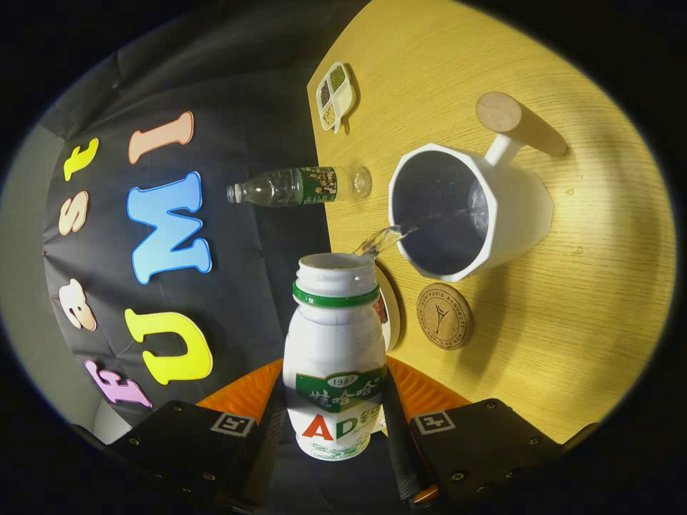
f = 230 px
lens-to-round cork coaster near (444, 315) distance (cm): 25.9
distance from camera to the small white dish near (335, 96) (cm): 34.8
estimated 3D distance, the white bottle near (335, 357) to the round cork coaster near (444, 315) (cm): 21.0
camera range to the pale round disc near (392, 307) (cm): 35.7
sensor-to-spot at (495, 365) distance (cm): 19.5
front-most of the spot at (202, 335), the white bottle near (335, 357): white bottle near (335, 357)
